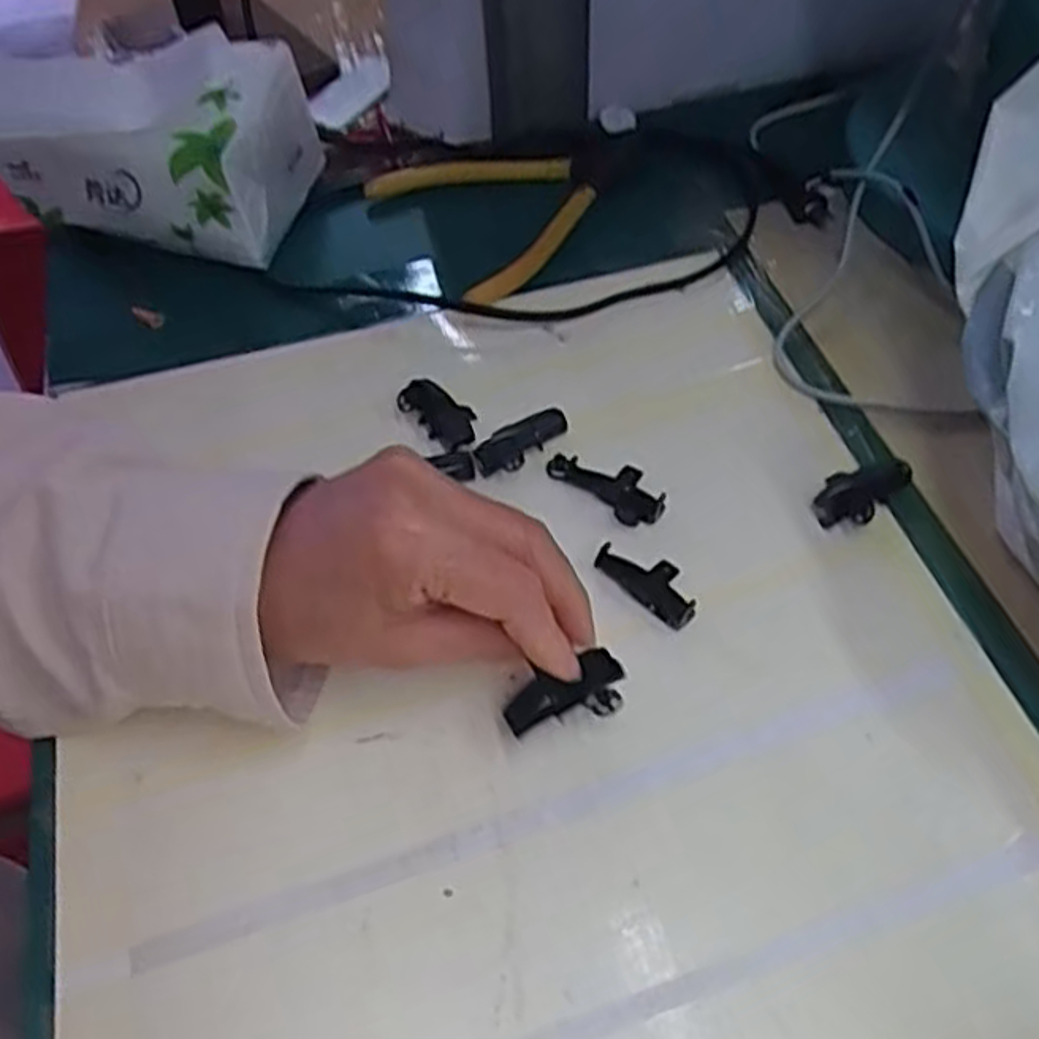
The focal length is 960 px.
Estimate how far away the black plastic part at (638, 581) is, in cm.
36.1
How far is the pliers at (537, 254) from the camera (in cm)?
50.2
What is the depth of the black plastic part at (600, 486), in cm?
38.9
